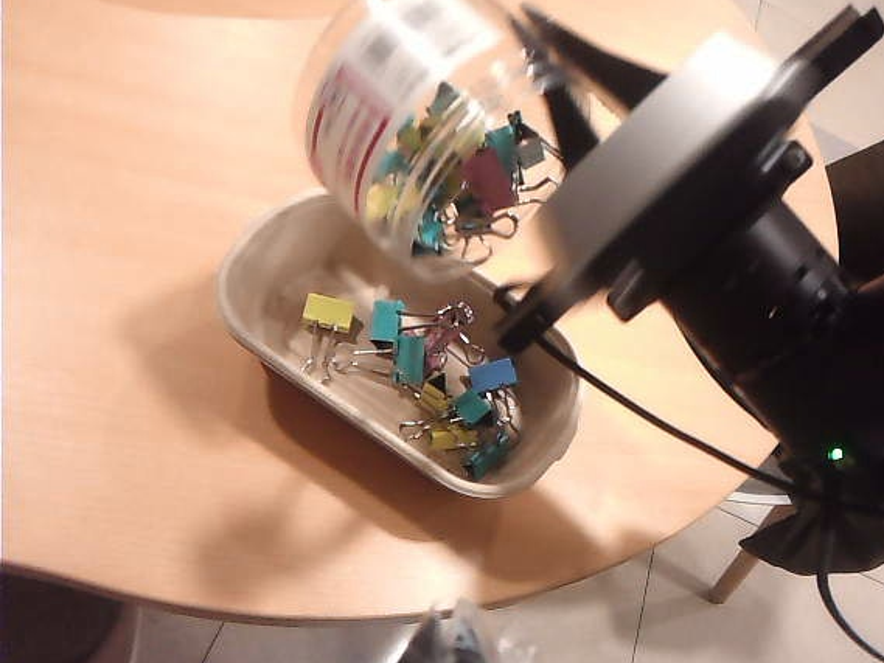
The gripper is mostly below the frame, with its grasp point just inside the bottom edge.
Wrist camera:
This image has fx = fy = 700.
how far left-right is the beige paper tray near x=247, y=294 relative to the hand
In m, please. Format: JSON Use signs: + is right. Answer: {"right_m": -0.124}
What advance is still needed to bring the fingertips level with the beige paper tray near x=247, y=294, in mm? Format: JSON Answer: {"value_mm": 256}
